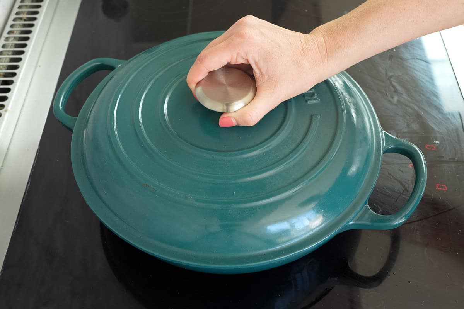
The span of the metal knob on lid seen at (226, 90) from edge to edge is 5.7 cm.
